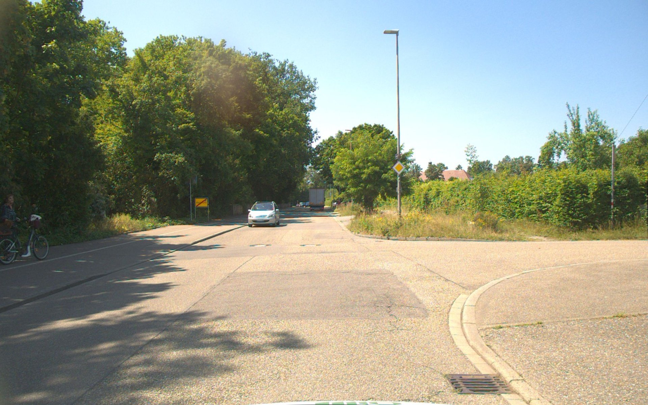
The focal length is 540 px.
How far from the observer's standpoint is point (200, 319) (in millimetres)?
7108

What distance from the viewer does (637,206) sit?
18535 millimetres

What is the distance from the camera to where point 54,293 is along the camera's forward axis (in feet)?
33.6

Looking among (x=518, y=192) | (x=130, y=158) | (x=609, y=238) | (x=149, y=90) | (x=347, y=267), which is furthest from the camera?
(x=130, y=158)

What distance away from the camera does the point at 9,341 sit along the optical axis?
6640 mm

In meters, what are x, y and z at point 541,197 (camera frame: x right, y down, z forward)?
(8.13, -0.05, 20.91)

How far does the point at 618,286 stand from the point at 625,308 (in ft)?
5.04

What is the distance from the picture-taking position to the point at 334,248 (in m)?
17.6

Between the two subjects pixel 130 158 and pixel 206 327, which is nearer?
pixel 206 327

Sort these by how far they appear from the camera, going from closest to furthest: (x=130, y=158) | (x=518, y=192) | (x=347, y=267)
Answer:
(x=347, y=267), (x=518, y=192), (x=130, y=158)

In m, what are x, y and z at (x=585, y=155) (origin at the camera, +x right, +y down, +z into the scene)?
(13.61, -2.20, 28.97)

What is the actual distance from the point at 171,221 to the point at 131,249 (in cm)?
1655

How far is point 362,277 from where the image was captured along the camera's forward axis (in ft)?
33.7

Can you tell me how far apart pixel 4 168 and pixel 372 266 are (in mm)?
12134

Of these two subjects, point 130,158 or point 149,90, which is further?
point 130,158

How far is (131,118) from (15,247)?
81.9 feet

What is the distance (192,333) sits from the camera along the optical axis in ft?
20.6

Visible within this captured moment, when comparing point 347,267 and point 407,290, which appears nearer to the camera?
point 407,290

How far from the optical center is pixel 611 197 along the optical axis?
18.6 m

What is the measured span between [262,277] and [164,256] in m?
7.62

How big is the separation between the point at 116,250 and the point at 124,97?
19.8m

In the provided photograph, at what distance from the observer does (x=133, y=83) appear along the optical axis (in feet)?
141

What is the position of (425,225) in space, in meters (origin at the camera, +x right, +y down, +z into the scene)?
(3.72, 0.98, 20.99)
